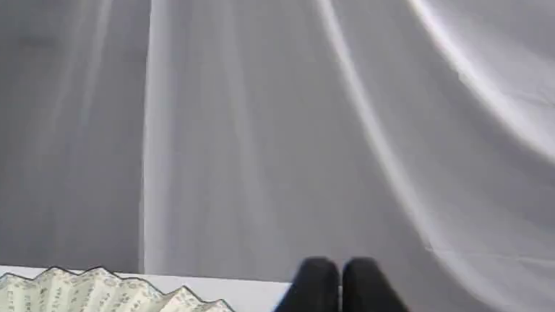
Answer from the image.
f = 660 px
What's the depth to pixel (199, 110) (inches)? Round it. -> Approx. 65 inches
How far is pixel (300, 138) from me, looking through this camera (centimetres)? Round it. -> Approx. 166 centimetres
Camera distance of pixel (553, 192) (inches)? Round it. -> Approx. 68 inches
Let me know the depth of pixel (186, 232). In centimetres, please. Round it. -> Approx. 174 centimetres
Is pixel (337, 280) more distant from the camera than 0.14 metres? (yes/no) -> No
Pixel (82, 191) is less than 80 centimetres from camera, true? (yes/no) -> No
